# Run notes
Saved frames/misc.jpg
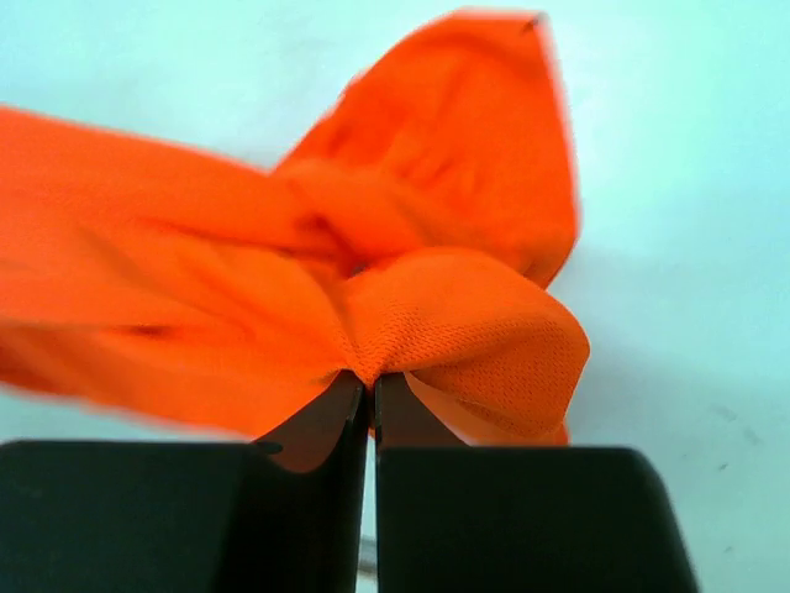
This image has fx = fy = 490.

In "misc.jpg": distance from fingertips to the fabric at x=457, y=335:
3.0 cm
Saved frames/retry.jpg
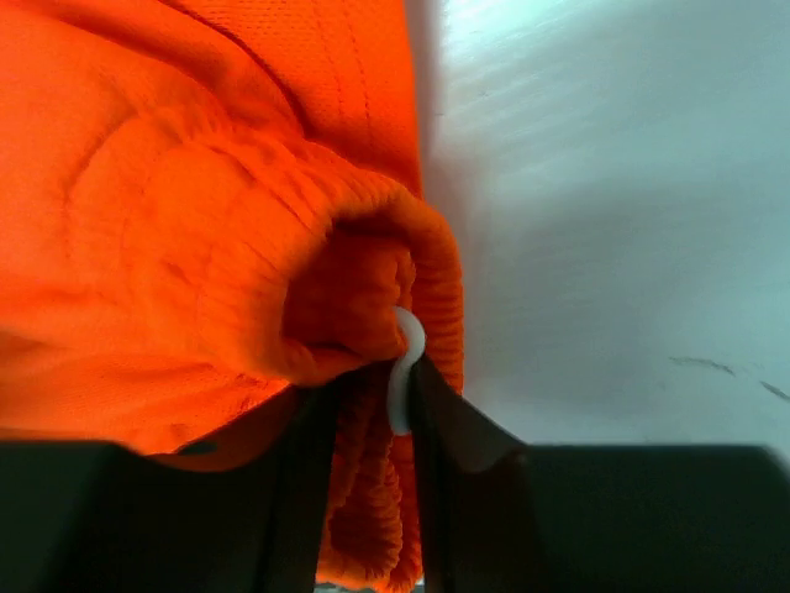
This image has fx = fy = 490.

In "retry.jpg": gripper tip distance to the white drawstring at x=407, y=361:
2.5 cm
